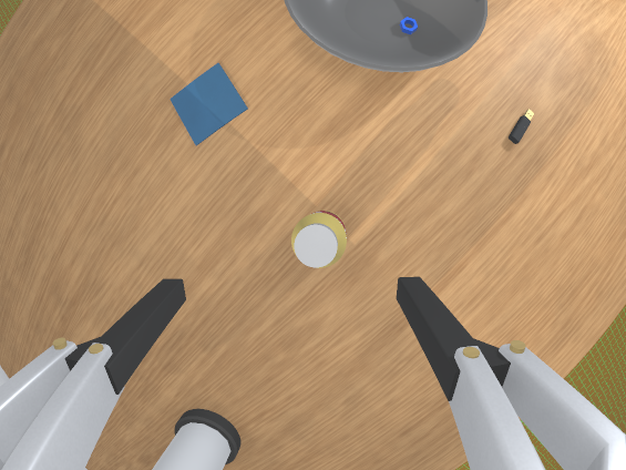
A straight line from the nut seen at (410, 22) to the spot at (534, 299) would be 33.2 centimeters long.
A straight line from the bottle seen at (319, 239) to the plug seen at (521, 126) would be 24.7 centimeters long.
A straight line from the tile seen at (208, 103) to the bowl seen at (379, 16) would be 20.4 centimeters long.
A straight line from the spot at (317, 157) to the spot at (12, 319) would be 58.6 centimeters long.
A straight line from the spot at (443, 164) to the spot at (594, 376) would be 158.6 centimeters long.
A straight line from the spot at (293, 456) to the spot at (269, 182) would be 34.2 centimeters long.
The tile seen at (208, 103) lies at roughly 31.2 centimeters from the camera.
